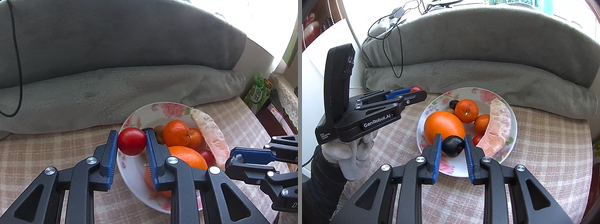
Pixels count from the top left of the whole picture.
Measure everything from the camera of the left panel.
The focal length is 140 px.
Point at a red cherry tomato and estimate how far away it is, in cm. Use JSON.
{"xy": [132, 140], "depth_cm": 10.9}
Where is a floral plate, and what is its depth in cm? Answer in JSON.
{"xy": [134, 169], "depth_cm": 15.6}
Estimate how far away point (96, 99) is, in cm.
19.0
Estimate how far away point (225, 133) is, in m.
0.246
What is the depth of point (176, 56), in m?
0.247
